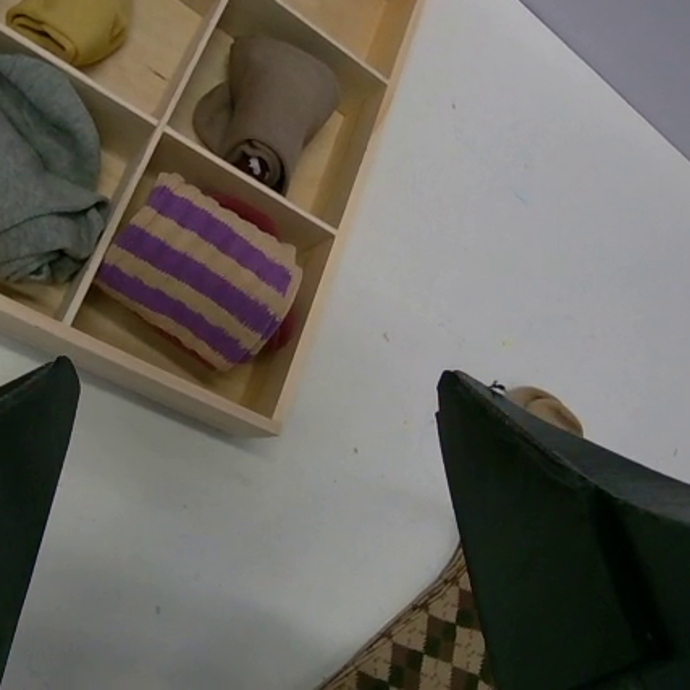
**If the purple-striped roll were slid straight up to the top edge of the photo, would it still be in the right half?**
no

**If you counted objects on each side of the photo's vertical midline, which side's count, left or right, would leave out the fabric @ <76, 15>?**
right

**Suppose the planner flips the frame vertically. Which side, left or right, holds the fabric @ <76, 15>?**
left

